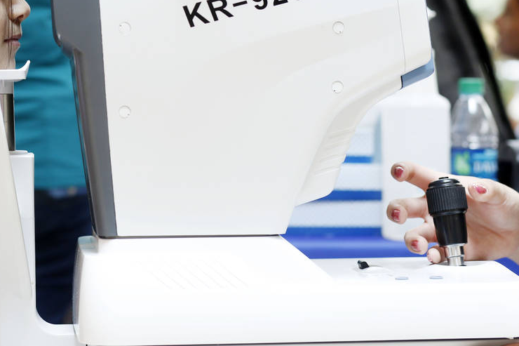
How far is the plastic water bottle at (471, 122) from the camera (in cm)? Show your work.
Edges: (474, 77), (474, 177)
Physical size ≈ 12.4 cm
Size in pixels = 177 − 77 = 100 px
Focal length ≈ 2840 px
Distance from the camera = focal length × physical size ÷ size in pixels = 2840 × 12.4 ÷ 100 = 352.2 cm
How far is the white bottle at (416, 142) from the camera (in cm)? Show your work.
Edges: (434, 74), (390, 239)
Physical size ≈ 18.5 cm
Size in pixels = √((434 − 390)² + (239 − 74)²) = 171 px
Distance from the camera = focal length × physical size ÷ size in pixels = 2840 × 18.5 ÷ 171 = 307.3 cm
